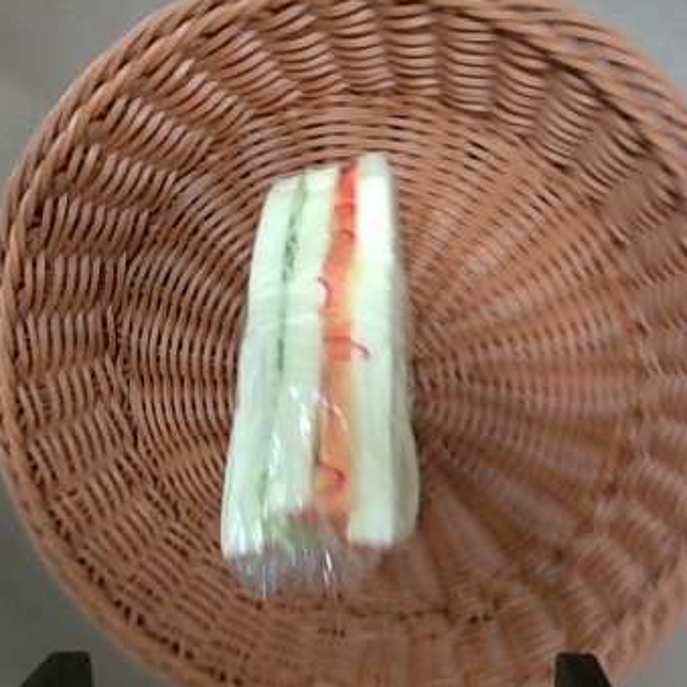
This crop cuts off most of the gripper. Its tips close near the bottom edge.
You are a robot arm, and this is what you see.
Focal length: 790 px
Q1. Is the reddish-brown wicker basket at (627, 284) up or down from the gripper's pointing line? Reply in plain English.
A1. Shift up.

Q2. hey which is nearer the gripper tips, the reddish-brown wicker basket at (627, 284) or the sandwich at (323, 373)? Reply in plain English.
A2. It's the sandwich.

